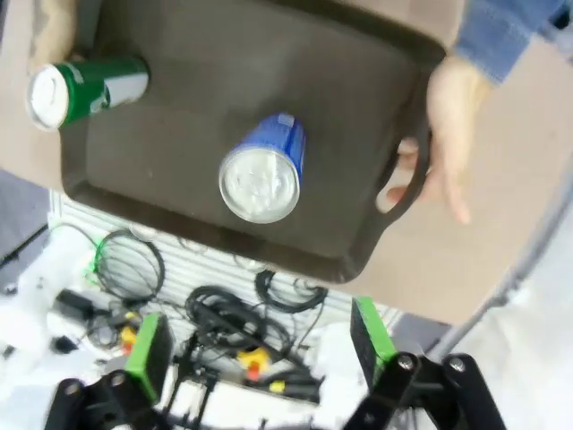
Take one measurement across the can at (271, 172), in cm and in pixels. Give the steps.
Physical span ≈ 5.1 cm
Endpoints: (241, 142), (298, 199)
Apparent span = sqrt((298 - 241)^2 + (199 - 142)^2) = 81 px
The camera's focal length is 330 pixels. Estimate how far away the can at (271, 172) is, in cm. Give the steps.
Depth = focal length * physical span / apparent span = 330 * 5.1 / 81 = 20.8 cm
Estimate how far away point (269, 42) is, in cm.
27.4
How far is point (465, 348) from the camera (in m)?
1.750
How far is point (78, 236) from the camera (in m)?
0.783
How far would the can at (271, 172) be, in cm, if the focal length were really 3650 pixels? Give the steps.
Depth = focal length * physical span / apparent span = 3650 * 5.1 / 81 = 229.8 cm
